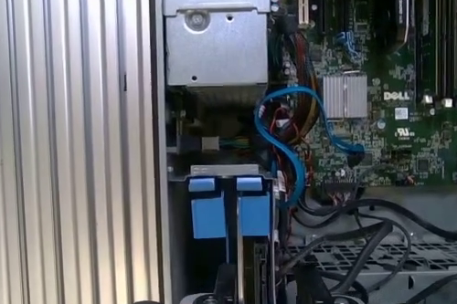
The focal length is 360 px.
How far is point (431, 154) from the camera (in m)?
0.369
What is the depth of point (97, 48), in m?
0.385
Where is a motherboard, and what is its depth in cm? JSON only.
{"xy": [420, 80], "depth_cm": 35.6}
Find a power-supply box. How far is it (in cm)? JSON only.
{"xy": [216, 26], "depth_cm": 22.2}
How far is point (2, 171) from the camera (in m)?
0.393
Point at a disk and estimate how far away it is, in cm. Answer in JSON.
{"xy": [258, 282], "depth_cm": 24.4}
